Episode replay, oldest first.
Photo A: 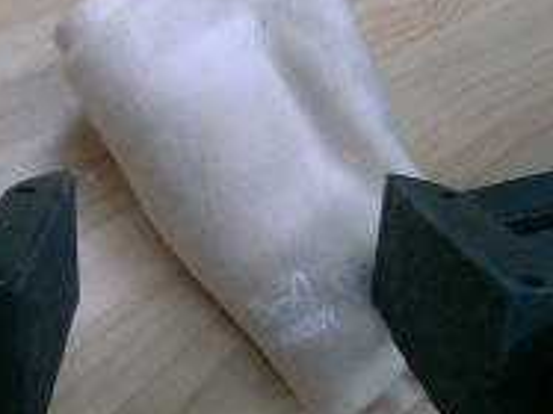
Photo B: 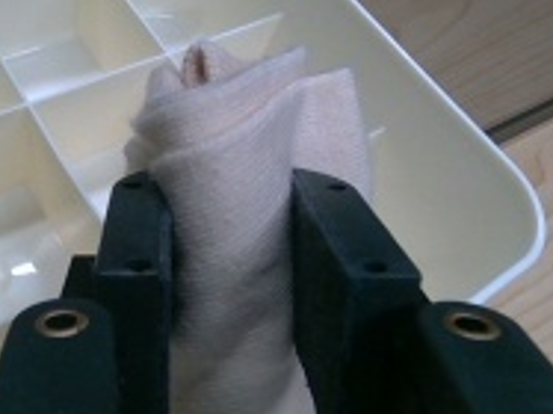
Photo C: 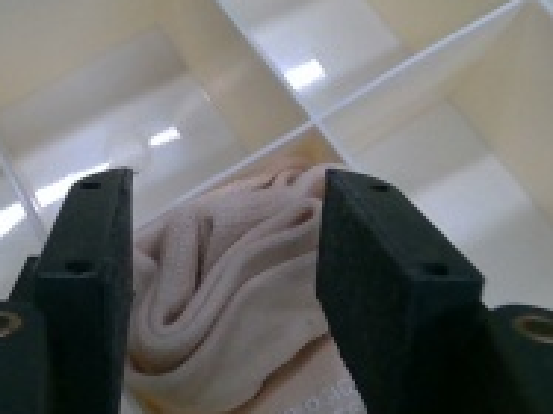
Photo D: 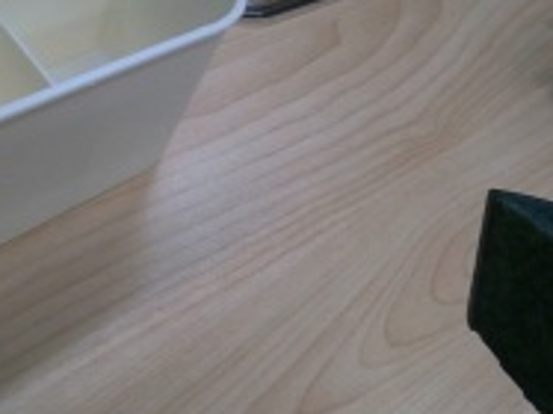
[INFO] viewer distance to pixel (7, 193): 16.4 cm
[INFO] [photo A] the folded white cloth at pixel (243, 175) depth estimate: 11.6 cm
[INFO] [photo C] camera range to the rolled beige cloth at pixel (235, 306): 11.2 cm
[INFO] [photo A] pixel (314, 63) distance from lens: 12.2 cm
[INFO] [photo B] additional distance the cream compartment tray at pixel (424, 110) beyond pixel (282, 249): 13.6 cm
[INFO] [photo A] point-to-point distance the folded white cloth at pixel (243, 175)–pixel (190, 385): 4.1 cm
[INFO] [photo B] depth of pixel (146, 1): 28.8 cm
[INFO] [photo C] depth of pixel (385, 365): 8.0 cm
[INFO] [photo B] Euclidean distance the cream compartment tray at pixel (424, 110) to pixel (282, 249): 15.0 cm
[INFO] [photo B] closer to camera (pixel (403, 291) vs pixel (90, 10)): Pixel (403, 291)
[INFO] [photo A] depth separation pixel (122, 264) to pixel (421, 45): 5.9 cm
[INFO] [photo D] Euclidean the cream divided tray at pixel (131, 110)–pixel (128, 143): 2.1 cm
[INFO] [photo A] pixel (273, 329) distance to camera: 12.0 cm
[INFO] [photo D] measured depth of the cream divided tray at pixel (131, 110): 17.8 cm
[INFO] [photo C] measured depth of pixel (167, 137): 17.3 cm
